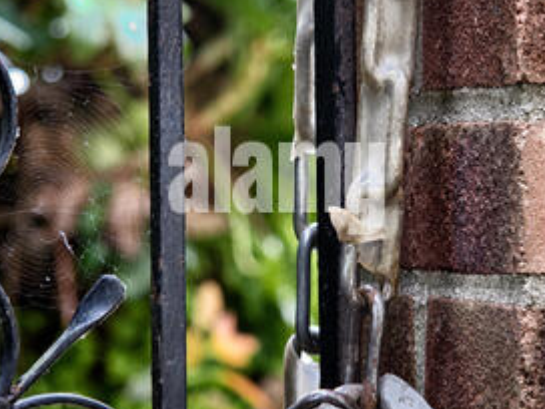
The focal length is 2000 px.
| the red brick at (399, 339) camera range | 817 millimeters. |
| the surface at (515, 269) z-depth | 754 millimeters. |
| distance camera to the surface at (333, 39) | 792 millimeters. |
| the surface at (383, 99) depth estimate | 780 millimeters. |
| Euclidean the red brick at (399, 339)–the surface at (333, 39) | 126 millimeters. |
